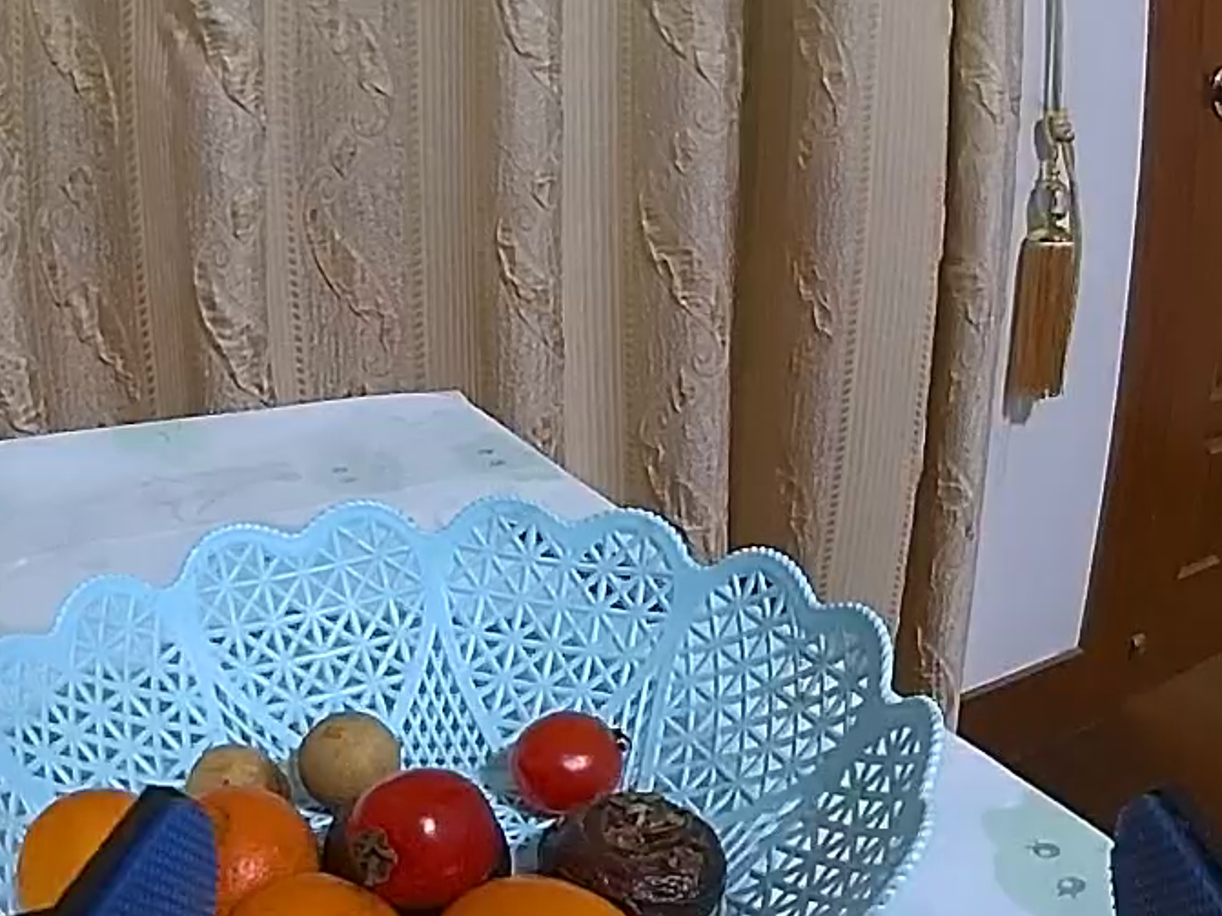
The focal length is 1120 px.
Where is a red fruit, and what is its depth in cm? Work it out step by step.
Pixel: (417, 840)
Opposite edges: (382, 782), (450, 901)
Size in the image = √((450 − 382)² + (901 − 782)²) = 137 px
True size ≈ 2.6 cm
Depth = focal length × true size / size in the image = 1120 × 2.6 / 137 = 21.3 cm
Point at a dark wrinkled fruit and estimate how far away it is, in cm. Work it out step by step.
Pixel: (631, 849)
Opposite edges: (575, 811), (716, 906)
Size in the image = √((716 − 575)² + (906 − 811)²) = 170 px
True size ≈ 3.6 cm
Depth = focal length × true size / size in the image = 1120 × 3.6 / 170 = 23.7 cm
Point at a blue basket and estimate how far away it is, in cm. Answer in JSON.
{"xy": [753, 702], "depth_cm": 27.6}
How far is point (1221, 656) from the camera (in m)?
1.787
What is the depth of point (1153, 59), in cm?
124.4
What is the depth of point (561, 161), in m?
0.804
